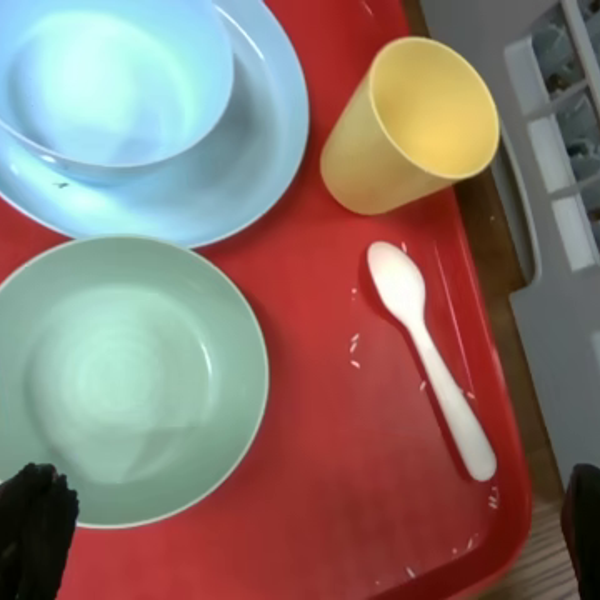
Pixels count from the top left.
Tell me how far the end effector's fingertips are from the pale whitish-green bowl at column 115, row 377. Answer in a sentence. Measured at the fingertips, my distance to the pale whitish-green bowl at column 115, row 377 is 0.190 m.
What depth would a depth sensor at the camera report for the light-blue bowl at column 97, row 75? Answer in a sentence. The camera sees the light-blue bowl at column 97, row 75 at a depth of 0.285 m.
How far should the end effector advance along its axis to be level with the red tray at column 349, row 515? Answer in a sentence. To be level with the red tray, the gripper must still advance 0.142 m.
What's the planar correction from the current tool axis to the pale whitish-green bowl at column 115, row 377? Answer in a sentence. The alignment correction needed for the pale whitish-green bowl at column 115, row 377 in the end effector's frame is 0.097 m left and 0.074 m down.
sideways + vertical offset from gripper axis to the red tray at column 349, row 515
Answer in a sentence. The sideways and vertical offset from the gripper's axis to the red tray at column 349, row 515 is 0.017 m right and 0.161 m down.
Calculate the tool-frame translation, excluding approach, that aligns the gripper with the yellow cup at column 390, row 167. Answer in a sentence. Lining the jaws up with the yellow cup requires a translation of 0.036 m right and 0.014 m up.
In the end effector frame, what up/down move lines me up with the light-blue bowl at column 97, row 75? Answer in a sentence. The vertical component of the light-blue bowl at column 97, row 75's offset from the gripper axis, in the wrist image, is 0.055 m up.
